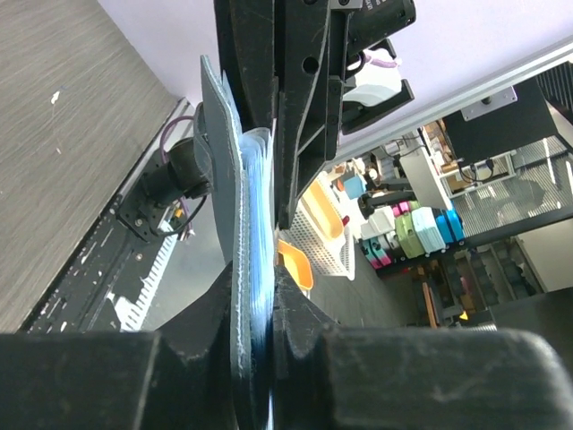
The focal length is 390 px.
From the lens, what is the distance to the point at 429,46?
0.757 metres

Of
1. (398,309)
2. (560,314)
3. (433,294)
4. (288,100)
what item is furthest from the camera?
(398,309)

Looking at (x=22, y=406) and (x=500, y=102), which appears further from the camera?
(x=500, y=102)

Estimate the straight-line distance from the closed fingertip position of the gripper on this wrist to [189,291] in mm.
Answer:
533

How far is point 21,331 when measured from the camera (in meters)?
0.390

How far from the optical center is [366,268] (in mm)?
5084

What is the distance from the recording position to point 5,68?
48.2cm

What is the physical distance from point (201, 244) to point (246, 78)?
0.573 meters

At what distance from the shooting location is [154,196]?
62.7cm

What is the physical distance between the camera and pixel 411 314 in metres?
6.076

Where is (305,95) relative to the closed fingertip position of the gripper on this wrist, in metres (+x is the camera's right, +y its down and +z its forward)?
(0.022, -0.076, 0.039)

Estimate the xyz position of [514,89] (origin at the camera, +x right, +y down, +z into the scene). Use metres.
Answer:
(0.518, -0.287, 0.914)

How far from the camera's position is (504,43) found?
0.752 meters

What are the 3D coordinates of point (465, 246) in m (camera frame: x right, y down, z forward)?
(2.210, 0.396, 4.946)

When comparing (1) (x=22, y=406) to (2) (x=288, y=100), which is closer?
(1) (x=22, y=406)

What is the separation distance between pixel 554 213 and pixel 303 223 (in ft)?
15.336

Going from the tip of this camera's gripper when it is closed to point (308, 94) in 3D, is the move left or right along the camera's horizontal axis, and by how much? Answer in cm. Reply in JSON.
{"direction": "right", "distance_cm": 2.3}

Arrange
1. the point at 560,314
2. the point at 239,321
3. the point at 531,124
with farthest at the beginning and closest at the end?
the point at 560,314 → the point at 531,124 → the point at 239,321

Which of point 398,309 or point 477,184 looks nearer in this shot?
point 477,184

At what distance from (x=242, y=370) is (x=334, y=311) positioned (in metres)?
3.613

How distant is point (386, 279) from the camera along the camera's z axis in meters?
5.601

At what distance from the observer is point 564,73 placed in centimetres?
478.2

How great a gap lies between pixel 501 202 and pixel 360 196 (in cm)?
417.9

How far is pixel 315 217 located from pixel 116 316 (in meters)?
0.651

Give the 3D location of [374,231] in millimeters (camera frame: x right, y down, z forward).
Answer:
(1109, 211, 4999)

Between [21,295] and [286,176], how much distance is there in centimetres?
38.0

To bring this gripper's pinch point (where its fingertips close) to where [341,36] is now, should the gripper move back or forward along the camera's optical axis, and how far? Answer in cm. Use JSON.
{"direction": "forward", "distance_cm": 6.9}
